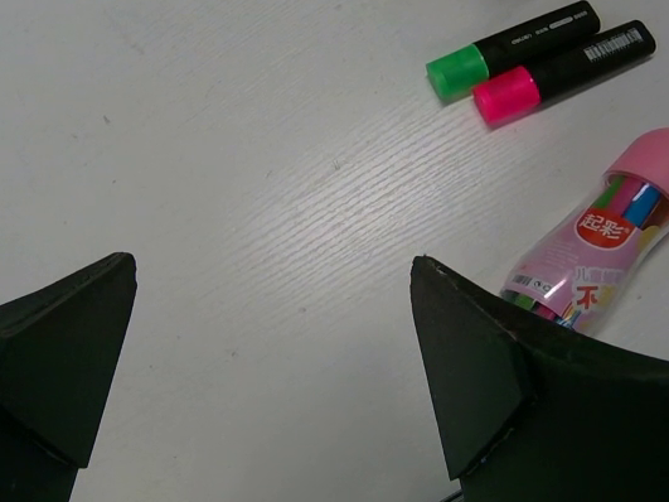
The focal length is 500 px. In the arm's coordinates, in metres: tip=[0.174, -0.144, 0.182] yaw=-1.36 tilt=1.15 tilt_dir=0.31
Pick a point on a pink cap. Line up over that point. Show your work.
Pink cap: pixel (663, 158)
Going straight down, the gripper lands at: (344, 304)
Offset right in the picture ≈ 0.172 m
Offset up in the picture ≈ 0.068 m
Picture right, in the arm's axes = (cos(yaw), sin(yaw)) = (cos(-1.36), sin(-1.36)) = (0.209, -0.978)
Picture up, in the arm's axes = (-sin(yaw), cos(yaw)) = (0.978, 0.209)
Move = offset right * picture right + offset up * picture up = 0.172 * (0.209, -0.978) + 0.068 * (0.978, 0.209) = (0.102, -0.154) m
Goal = tip + move = (0.174, -0.144) + (0.102, -0.154) = (0.276, -0.298) m
Distance to move = sqrt(0.102^2 + (-0.154)^2) = 0.185 m
Lined up before moving (within 0.02 m)? 0.185 >= 0.02, so no
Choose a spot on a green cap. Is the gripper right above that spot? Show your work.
Green cap: pixel (457, 72)
Going straight down, the gripper lands at: (344, 304)
Offset right in the picture ≈ 0.080 m
Offset up in the picture ≈ 0.143 m
Picture right, in the arm's axes = (cos(yaw), sin(yaw)) = (cos(-1.36), sin(-1.36)) = (0.209, -0.978)
Picture up, in the arm's axes = (-sin(yaw), cos(yaw)) = (0.978, 0.209)
Move = offset right * picture right + offset up * picture up = 0.080 * (0.209, -0.978) + 0.143 * (0.978, 0.209) = (0.157, -0.048) m
Goal = tip + move = (0.174, -0.144) + (0.157, -0.048) = (0.331, -0.192) m
Distance to move = sqrt(0.157^2 + (-0.048)^2) = 0.164 m
Lined up (within 0.02 m)? 0.164 >= 0.02, so no
